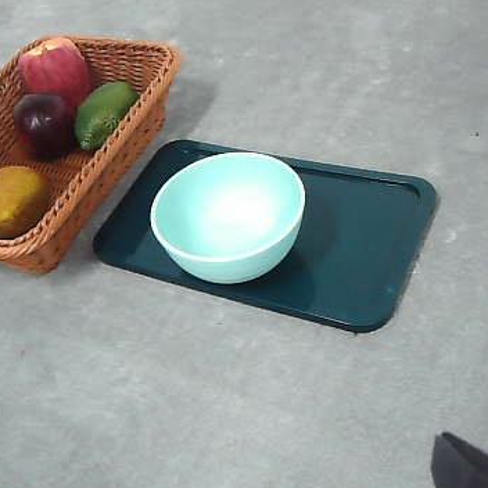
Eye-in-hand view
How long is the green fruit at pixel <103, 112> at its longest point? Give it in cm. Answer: 7.4 centimetres
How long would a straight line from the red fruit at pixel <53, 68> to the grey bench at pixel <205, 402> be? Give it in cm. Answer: 38.5 centimetres
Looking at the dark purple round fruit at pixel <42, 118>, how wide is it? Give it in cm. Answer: 5.0 centimetres
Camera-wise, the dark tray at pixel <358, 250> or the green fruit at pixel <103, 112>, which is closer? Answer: the dark tray
